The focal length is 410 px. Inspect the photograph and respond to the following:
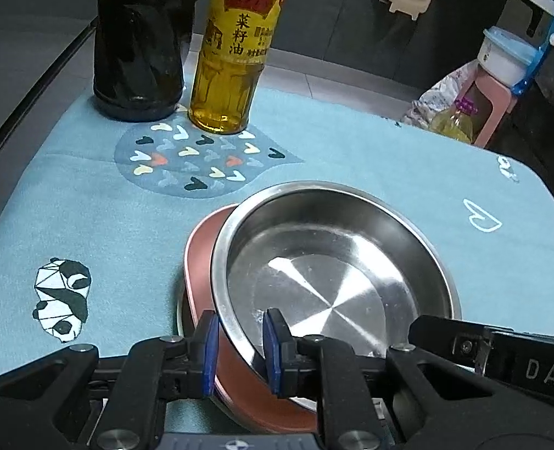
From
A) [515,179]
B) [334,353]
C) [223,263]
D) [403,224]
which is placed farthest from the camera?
[515,179]

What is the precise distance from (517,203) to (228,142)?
0.333 metres

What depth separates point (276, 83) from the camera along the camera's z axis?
155.2 cm

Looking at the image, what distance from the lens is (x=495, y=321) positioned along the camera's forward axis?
0.912 ft

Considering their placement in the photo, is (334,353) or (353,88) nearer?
(334,353)

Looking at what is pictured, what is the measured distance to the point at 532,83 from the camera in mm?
995

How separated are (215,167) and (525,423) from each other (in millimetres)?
274

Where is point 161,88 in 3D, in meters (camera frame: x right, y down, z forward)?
(-0.090, -0.109, 0.306)

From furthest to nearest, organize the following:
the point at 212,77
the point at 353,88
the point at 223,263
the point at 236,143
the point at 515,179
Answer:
1. the point at 353,88
2. the point at 515,179
3. the point at 236,143
4. the point at 212,77
5. the point at 223,263

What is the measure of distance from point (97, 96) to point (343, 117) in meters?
0.243

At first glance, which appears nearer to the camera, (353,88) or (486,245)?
(486,245)

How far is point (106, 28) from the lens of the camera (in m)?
0.261

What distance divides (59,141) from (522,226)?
450 millimetres

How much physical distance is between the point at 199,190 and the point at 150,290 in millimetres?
90

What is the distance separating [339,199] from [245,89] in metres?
0.153

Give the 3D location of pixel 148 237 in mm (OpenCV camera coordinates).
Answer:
(-78, 7, 241)

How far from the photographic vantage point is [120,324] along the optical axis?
0.196m

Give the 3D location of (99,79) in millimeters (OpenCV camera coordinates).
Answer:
(-140, -118, 293)

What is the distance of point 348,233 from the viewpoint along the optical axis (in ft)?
0.703

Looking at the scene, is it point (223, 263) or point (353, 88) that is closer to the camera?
point (223, 263)

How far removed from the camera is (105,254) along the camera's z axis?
0.732 ft

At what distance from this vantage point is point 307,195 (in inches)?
8.00

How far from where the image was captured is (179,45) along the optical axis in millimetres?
291
